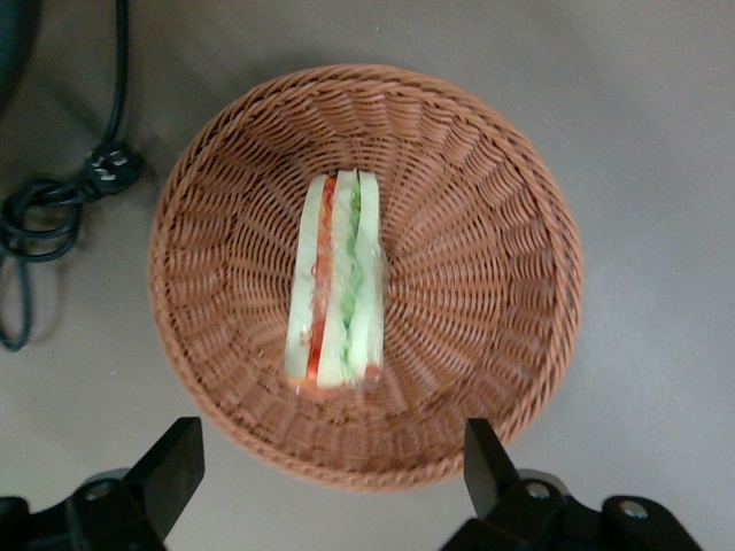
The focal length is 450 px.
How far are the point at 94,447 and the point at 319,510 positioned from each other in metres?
0.222

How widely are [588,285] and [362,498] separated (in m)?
0.261

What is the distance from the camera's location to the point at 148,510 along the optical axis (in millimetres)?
111

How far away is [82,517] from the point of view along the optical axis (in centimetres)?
9.5

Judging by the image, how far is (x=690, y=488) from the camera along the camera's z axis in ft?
1.148

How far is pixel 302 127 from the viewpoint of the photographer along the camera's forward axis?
30.8cm

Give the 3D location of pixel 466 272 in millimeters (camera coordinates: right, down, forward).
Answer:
(71, -7, 327)

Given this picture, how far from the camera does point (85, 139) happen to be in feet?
1.158

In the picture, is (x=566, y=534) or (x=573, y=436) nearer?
(x=566, y=534)

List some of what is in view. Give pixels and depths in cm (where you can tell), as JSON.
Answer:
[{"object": "black cable", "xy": [57, 195]}, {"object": "round reddish-brown wicker basket", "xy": [482, 288], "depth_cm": 32.8}, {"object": "sandwich", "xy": [335, 286], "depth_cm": 28.8}]

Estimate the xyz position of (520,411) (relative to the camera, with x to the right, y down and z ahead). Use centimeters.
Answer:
(10.1, 8.7, 29.9)

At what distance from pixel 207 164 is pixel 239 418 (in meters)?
0.186

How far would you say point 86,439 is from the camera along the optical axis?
41.8 cm

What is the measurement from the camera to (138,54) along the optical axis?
33.4 cm

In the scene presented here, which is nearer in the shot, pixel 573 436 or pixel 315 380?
pixel 315 380

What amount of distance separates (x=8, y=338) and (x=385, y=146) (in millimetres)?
380

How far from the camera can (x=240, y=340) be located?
1.171ft
